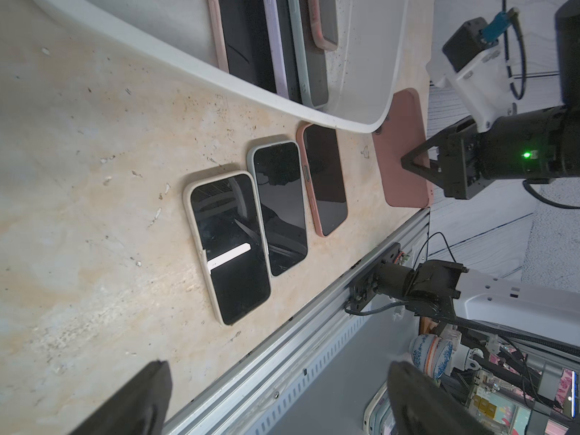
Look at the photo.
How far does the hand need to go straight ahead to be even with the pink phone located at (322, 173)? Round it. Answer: 11 in
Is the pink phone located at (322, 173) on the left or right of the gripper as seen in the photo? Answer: right
